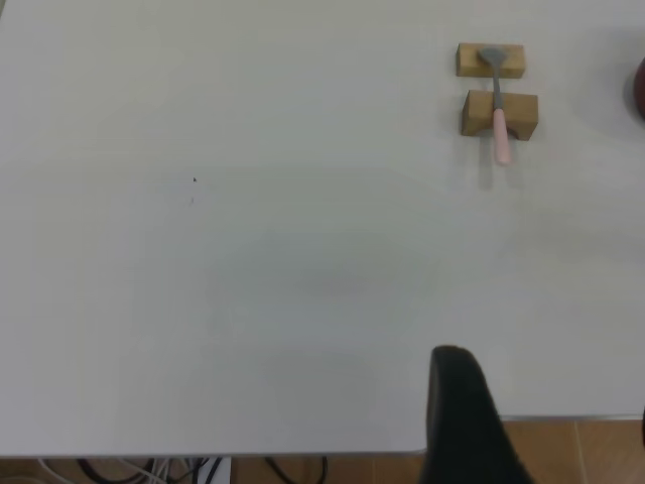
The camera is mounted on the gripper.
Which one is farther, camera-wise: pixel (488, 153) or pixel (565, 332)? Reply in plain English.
My answer is pixel (488, 153).

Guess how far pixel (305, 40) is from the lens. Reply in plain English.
That's 632 millimeters.

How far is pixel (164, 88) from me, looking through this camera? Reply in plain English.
Roughly 607 millimeters.

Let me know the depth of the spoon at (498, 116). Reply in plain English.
Maybe 542 millimeters.

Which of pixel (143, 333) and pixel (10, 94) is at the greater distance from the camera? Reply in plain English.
My answer is pixel (10, 94).

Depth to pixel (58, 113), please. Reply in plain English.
595 millimeters or so.

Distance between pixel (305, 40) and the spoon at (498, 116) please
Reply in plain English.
I get 216 millimeters.

